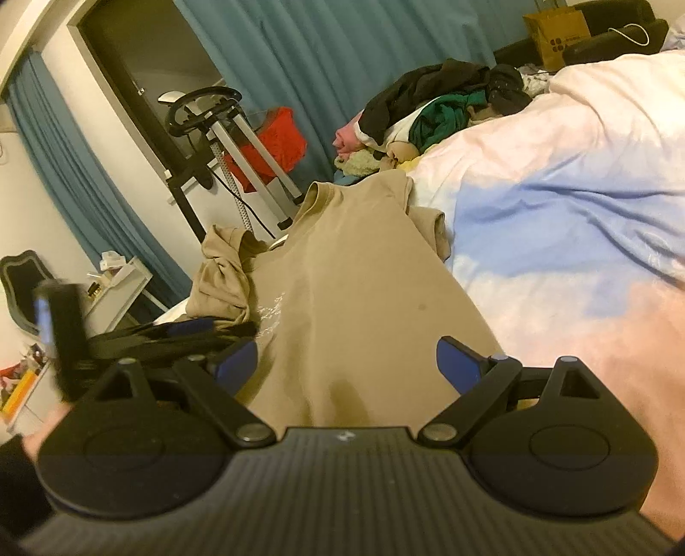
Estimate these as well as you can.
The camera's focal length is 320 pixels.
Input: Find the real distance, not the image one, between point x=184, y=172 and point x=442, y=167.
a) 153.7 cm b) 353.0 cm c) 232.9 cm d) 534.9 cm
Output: a) 153.7 cm
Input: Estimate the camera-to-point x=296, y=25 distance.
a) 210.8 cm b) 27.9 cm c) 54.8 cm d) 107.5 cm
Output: d) 107.5 cm
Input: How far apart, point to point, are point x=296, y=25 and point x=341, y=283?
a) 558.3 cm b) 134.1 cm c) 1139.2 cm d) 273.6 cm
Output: b) 134.1 cm
